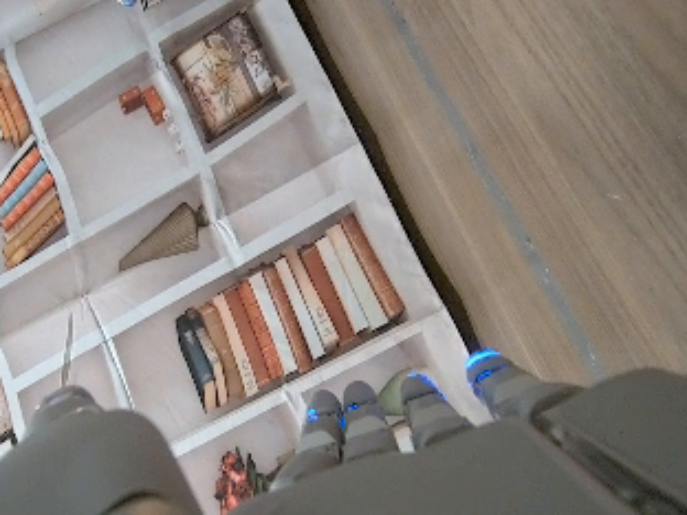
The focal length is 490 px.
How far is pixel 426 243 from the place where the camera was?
0.585 metres

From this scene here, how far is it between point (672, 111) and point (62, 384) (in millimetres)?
626

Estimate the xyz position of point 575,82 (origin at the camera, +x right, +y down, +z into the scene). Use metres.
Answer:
(0.096, -0.067, 0.251)

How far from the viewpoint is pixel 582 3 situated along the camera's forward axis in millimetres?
231

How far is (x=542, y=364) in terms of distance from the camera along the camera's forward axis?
40.6 centimetres

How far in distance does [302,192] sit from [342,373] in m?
0.206

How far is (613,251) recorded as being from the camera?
271 mm

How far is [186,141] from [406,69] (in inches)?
13.55

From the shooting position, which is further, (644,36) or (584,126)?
(584,126)

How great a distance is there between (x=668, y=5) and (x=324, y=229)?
1.408ft

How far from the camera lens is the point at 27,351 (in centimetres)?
57.6

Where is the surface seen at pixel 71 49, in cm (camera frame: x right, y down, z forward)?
(-39.8, -28.0, 69.0)

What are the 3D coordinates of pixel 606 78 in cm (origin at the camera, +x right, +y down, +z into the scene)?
(10.0, -6.3, 23.3)

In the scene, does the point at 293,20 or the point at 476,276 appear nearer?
the point at 476,276

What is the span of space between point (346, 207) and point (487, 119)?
0.275 m

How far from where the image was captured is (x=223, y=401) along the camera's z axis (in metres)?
0.540

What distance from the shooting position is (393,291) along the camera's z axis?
1.836 feet

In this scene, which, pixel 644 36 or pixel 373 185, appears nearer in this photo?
pixel 644 36

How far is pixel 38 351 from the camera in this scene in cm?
57.6

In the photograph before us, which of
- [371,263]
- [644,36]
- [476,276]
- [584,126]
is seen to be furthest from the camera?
[371,263]

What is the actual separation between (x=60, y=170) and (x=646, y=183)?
685 mm

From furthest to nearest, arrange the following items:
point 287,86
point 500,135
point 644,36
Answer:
point 287,86 → point 500,135 → point 644,36

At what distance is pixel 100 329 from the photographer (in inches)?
22.85
